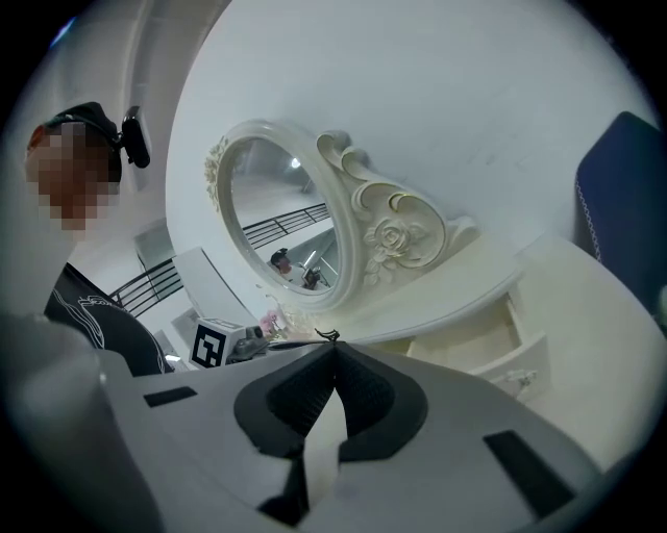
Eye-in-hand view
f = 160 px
Between the spot at pixel <339, 203> and the spot at pixel <437, 279>, the object deeper in the scene is the spot at pixel <339, 203>.
The camera sees the spot at pixel <313, 120> at a depth of 26.7 cm.
The straight-line distance between the spot at pixel <348, 265> and the spot at pixel <313, 120> is 33.4 cm.
Comparing the spot at pixel <348, 265> and the spot at pixel <391, 330>, the more distant object is the spot at pixel <348, 265>.
From the spot at pixel <339, 203> to the spot at pixel <433, 261> it is 20.6 cm.
Looking through the camera, the spot at pixel <217, 336> is about 15.8 cm away.
Along the camera's viewing axis, the spot at pixel <433, 261> is 25.4 cm out.
